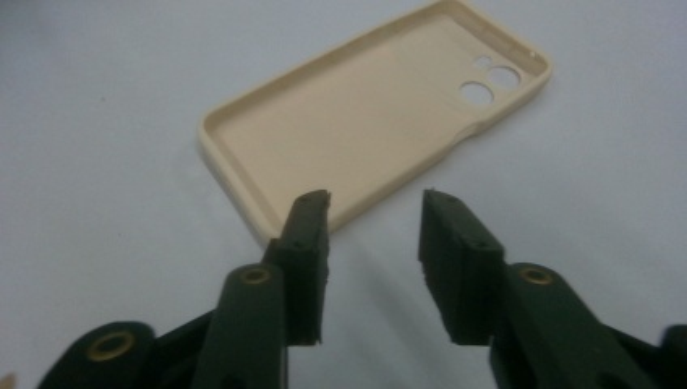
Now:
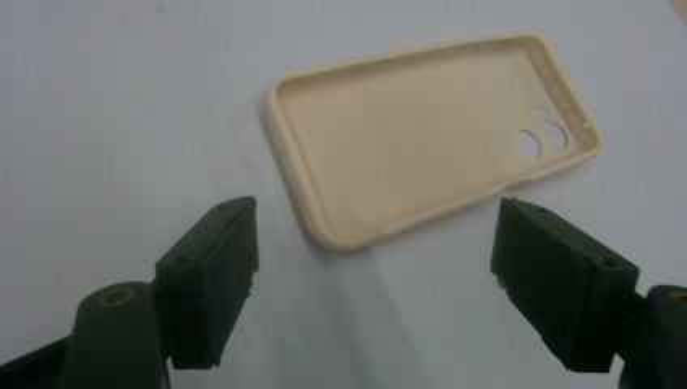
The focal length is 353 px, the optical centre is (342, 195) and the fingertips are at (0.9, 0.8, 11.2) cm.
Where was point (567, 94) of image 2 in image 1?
[502, 34]
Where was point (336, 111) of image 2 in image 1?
[269, 125]
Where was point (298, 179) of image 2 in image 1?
[238, 195]
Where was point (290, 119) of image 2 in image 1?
[226, 146]
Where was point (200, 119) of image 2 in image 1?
[146, 172]
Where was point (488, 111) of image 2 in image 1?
[423, 77]
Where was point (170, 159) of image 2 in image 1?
[125, 214]
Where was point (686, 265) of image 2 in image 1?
out of view
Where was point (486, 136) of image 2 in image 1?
[428, 100]
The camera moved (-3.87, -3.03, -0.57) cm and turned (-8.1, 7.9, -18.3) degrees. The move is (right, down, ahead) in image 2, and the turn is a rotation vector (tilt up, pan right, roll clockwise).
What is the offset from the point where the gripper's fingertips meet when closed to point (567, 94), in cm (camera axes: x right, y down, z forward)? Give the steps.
Same point in image 1: (502, 34)
Lens distortion: small
Corrected for the turn = (502, 34) rotated by (8.1, -7.9, 18.3) degrees = (505, 35)
Disparity in x = 505 - 567 = -62 px
Pixels from centre = 505 - 342 = 163 px
Depth = (focal length · move right - pixels from centre · move ahead) / disparity = (353 · (-3.87) - 163 · (-0.57)) / (-62) = (-1366.11 - (-92.91)) / (-62) = -1273.2 / (-62) = 20.5 cm
Right of the camera ≈ 13.2 cm
Down from the camera ≈ -6.0 cm
From the fingertips = (right, down, depth) - fingertips = (13.2, -6.0, 20.5) - (0.9, 0.8, 11.2) = (12.3, -6.8, 9.3) cm
If I closed now, would that point be between the fingertips? no
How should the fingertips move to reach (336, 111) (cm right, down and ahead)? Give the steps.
Same point in image 1: (269, 125)
Lens distortion: small
Corrected for the turn = (269, 125) rotated by (8.1, -7.9, 18.3) degrees = (249, 39)
Disparity in x = 249 - 336 = -87 px
Pixels from centre = 249 - 342 = -93 px
Depth = (focal length · move right - pixels from centre · move ahead) / disparity = (353 · (-3.87) - (-93) · (-0.57)) / (-87) = (-1366.11 - 53.01) / (-87) = -1419.12 / (-87) = 16.3 cm
Right of the camera = (x - centre x) · depth / focal length = (336 - 342) · 16.3 / 353 = -0.3 cm
Down from the camera = (y - centre y) · depth / focal length = (111 - 195) · 16.3 / 353 = -3.9 cm
From the fingertips = (right, down, depth) - fingertips = (-0.3, -3.9, 16.3) - (0.9, 0.8, 11.2) = (-1.2, -4.7, 5.1) cm
If I closed now, would that point be between the fingertips? no
